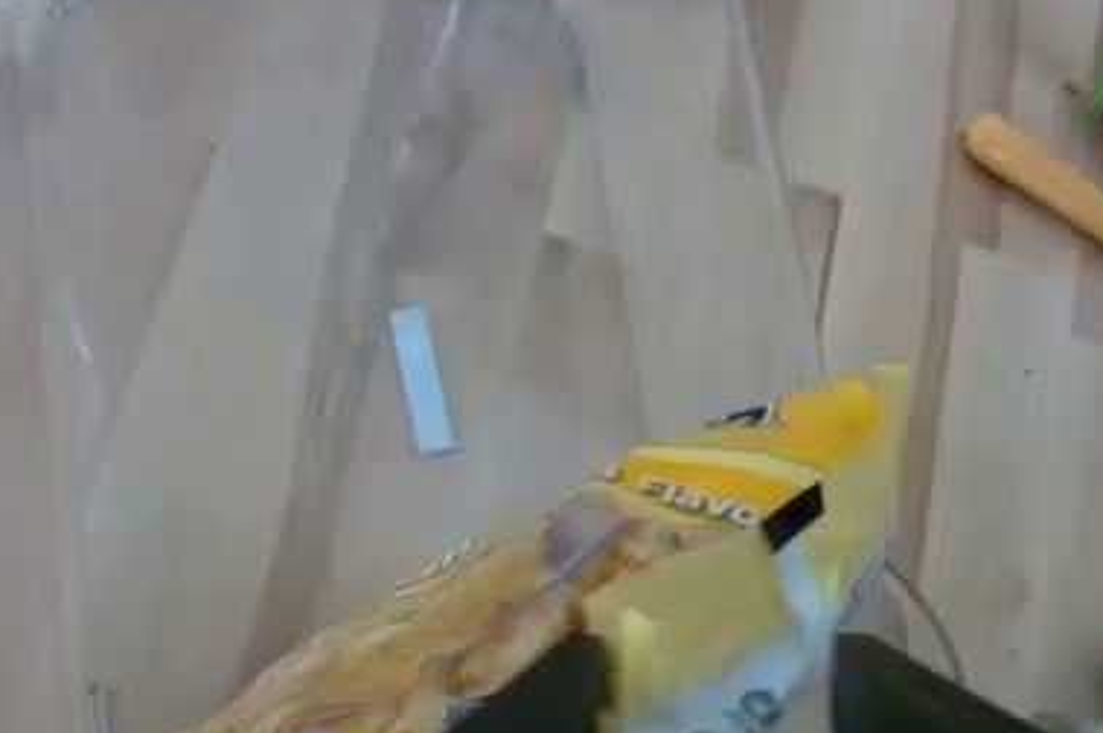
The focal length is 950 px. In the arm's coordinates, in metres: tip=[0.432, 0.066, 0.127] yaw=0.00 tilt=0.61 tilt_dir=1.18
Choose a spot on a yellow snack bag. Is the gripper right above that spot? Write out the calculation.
Yellow snack bag: pixel (461, 632)
Where the gripper would land: (724, 670)
Gap right in the image ≈ -0.028 m
Gap up in the image ≈ 0.006 m
Image right, in the arm's axes = (cos(yaw), sin(yaw)) = (cos(0.00), sin(0.00)) = (1.000, 0.000)
Image up, in the arm's axes = (-sin(yaw), cos(yaw)) = (0.000, 1.000)
Move = gap right · image right + gap up · image up = -0.028 · (1.000, 0.000) + 0.006 · (0.000, 1.000) = (-0.028, 0.006) m
New position = tip + move = (0.432, 0.066) + (-0.028, 0.006) = (0.404, 0.072) m
Length of the move = √((-0.028)² + 0.006²) = 0.029 m
Lined up (within 0.02 m)? 0.029 ≥ 0.02, so no
